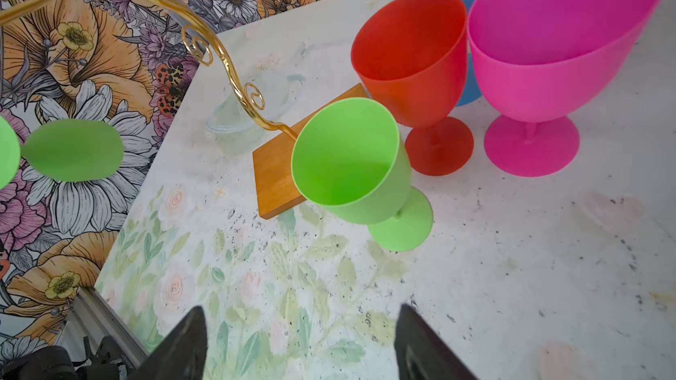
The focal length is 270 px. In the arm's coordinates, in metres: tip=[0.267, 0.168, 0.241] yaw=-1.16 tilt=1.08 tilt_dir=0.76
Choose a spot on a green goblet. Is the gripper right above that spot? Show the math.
Green goblet: pixel (349, 156)
Where the gripper would land: (426, 325)
Offset right in the image ≈ -0.018 m
Offset up in the image ≈ 0.128 m
Image right, in the arm's axes = (cos(yaw), sin(yaw)) = (cos(-1.16), sin(-1.16)) = (0.399, -0.917)
Image up, in the arm's axes = (-sin(yaw), cos(yaw)) = (0.917, 0.399)
Move = offset right × image right + offset up × image up = -0.018 × (0.399, -0.917) + 0.128 × (0.917, 0.399) = (0.110, 0.068) m
New position = tip + move = (0.267, 0.168) + (0.110, 0.068) = (0.377, 0.236) m
Distance to move = √(0.110² + 0.068²) = 0.129 m
Lined up (within 0.02 m)? 0.129 ≥ 0.02, so no
